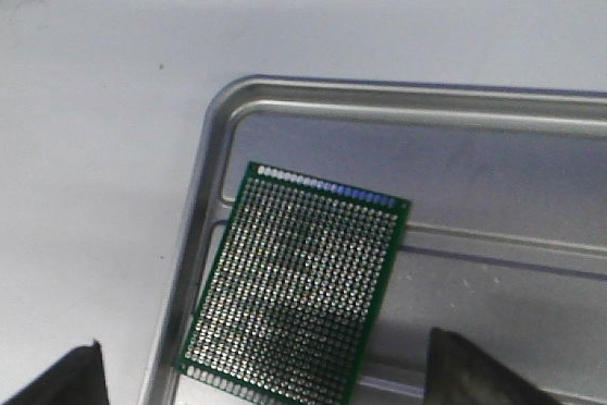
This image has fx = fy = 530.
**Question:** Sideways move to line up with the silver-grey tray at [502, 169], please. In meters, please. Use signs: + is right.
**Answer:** +0.077

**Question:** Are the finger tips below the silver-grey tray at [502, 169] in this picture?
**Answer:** yes

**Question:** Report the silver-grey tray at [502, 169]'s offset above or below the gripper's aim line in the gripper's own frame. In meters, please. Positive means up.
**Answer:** +0.028

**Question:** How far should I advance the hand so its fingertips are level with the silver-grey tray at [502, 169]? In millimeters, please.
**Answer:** 76

